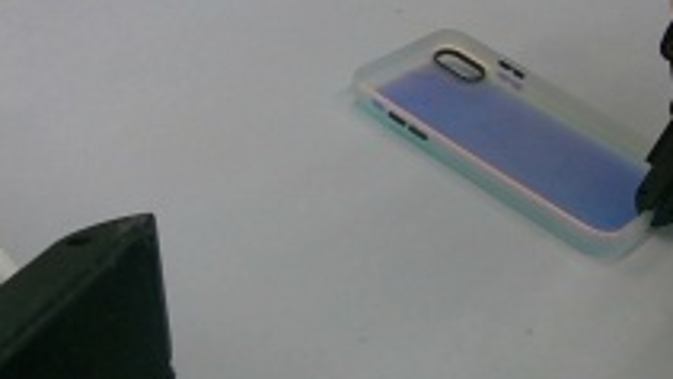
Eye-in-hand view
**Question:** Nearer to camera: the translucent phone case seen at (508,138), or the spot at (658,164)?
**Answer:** The spot at (658,164)

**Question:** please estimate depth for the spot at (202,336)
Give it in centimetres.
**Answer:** About 22.3 centimetres

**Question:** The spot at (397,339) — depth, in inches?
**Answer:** About 8.7 inches

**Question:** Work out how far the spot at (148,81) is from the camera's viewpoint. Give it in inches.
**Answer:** About 13.6 inches

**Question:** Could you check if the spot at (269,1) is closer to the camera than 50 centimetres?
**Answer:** Yep

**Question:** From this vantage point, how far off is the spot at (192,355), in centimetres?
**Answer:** About 21.8 centimetres

